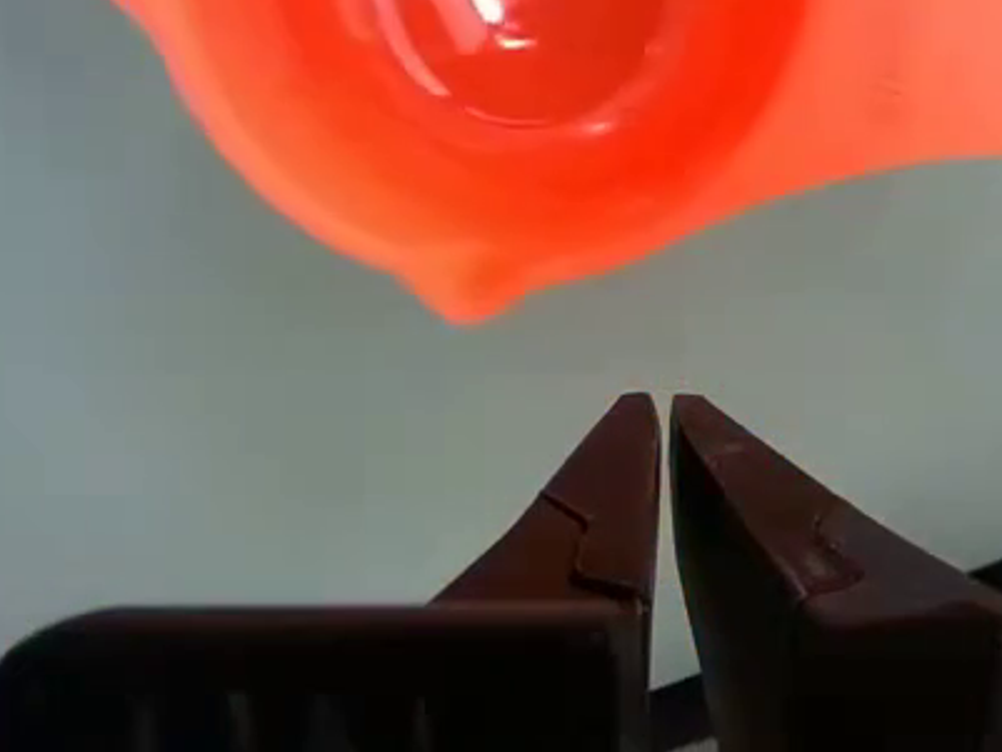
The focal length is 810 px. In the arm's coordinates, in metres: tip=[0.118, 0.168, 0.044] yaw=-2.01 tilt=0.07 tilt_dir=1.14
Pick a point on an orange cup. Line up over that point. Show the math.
Orange cup: at (523, 56)
Where the gripper would land: (670, 288)
Gap right in the picture: about -0.028 m
Gap up in the picture: about 0.046 m
Picture right, in the arm's axes = (cos(yaw), sin(yaw)) = (cos(-2.01), sin(-2.01)) = (-0.425, -0.905)
Picture up, in the arm's axes = (-sin(yaw), cos(yaw)) = (0.905, -0.425)
Move = gap right * picture right + gap up * picture up = -0.028 * (-0.425, -0.905) + 0.046 * (0.905, -0.425) = (0.054, 0.006) m
New position = tip + move = (0.118, 0.168) + (0.054, 0.006) = (0.172, 0.174) m
Length of the move = sqrt(0.054^2 + 0.006^2) = 0.054 m
Lined up already (within 0.02 m)? 0.054 >= 0.02, so no
